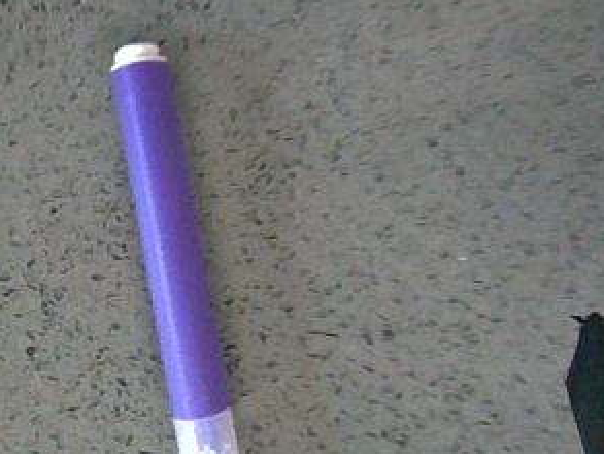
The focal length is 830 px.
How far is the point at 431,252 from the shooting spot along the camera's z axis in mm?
227

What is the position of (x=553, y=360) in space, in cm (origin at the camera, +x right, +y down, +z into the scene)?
(6.4, 3.4, 23.1)

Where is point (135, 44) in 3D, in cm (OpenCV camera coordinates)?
(-4.3, -4.7, 20.8)

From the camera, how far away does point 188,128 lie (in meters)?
0.217

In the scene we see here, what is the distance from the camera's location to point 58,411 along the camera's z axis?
210 mm

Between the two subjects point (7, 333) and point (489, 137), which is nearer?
point (7, 333)

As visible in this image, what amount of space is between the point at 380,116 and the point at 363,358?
0.209ft

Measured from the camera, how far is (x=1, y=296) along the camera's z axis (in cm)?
20.8

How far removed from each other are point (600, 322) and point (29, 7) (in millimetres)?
167

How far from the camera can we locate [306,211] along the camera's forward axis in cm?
22.1

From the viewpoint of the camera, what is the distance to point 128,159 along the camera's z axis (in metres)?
0.208

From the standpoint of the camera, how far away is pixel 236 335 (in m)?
0.218

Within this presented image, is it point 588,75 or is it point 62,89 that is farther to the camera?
point 588,75

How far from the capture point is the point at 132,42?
0.215 meters

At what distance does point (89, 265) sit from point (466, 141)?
0.347 ft

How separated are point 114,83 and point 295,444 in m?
0.105

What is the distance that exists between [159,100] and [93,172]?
0.027 m

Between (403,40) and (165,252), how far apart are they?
0.086 metres

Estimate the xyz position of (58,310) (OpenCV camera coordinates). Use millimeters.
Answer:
(-64, 22, 211)

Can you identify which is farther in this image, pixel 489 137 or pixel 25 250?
pixel 489 137

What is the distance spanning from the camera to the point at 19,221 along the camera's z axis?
209 mm
